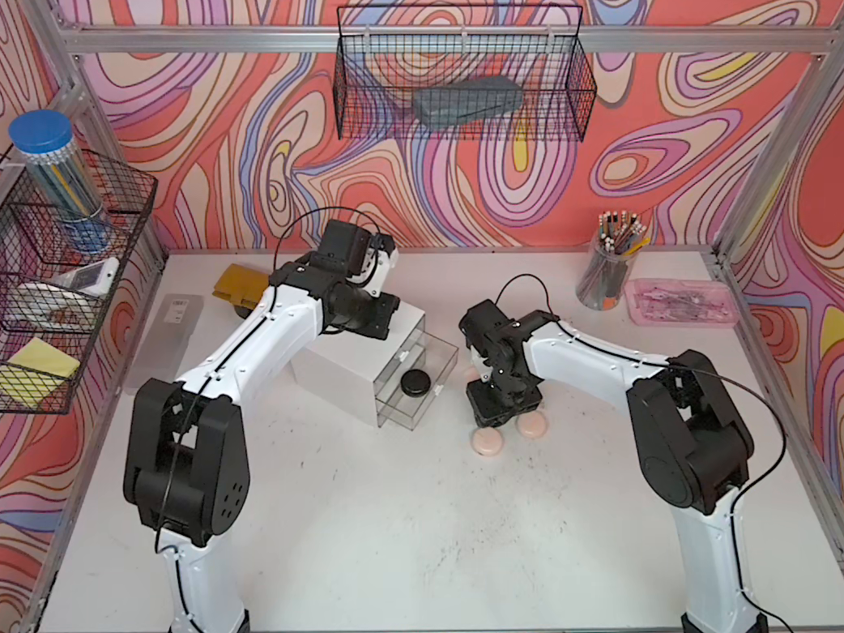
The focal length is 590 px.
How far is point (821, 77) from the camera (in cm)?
95.1
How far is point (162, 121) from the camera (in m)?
1.03
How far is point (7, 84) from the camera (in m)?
0.81
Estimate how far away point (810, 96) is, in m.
0.98
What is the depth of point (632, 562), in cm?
84.6
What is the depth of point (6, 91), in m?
0.81
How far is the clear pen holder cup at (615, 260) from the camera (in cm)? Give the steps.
True size ≈ 19.1 cm
Edges: (602, 310), (628, 210)
Size in pixels = sqrt((628 - 602)^2 + (310 - 210)^2) = 103 px
Depth = focal length * true size / size in pixels = 590 * 19.1 / 103 = 109.4 cm
